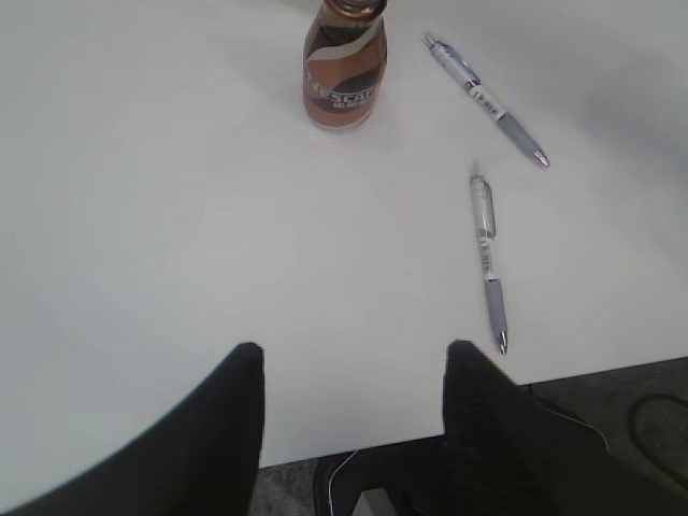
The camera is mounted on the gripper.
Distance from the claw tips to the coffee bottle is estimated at 25 cm.
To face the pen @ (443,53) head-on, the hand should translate 8 cm to the right and 6 cm up.
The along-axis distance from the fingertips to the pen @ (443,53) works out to 37 cm.
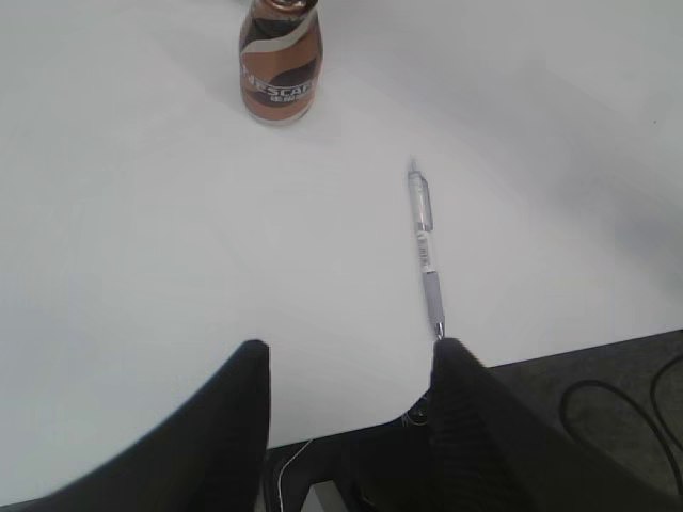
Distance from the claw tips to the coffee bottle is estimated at 25 cm.
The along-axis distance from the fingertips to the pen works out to 29 cm.
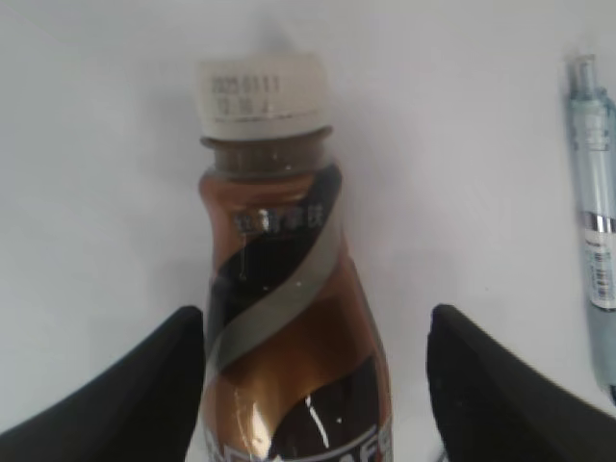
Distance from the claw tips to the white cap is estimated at 6 cm.
